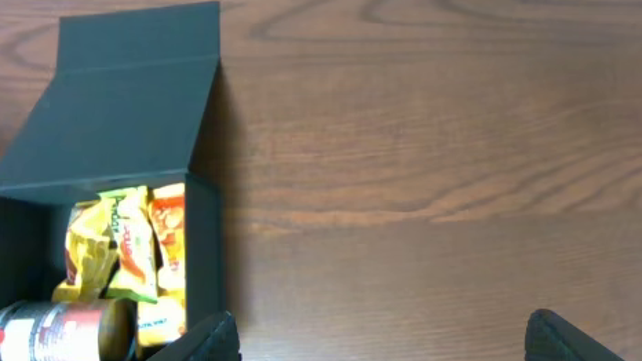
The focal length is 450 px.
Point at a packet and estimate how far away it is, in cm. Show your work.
Location: (91, 252)
Edge pixels: (79, 299), (101, 201)
Apparent size = sqrt((101 - 79)^2 + (299 - 201)^2) = 100 px
True size: about 9.7 cm
Distance from the camera = focal length * true size / apparent size = 450 * 9.7 / 100 = 43.6 cm
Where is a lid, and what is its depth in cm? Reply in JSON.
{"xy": [109, 132], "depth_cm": 46.0}
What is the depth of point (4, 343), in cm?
40.0
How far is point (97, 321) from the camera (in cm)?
40.5
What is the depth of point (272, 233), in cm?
48.7
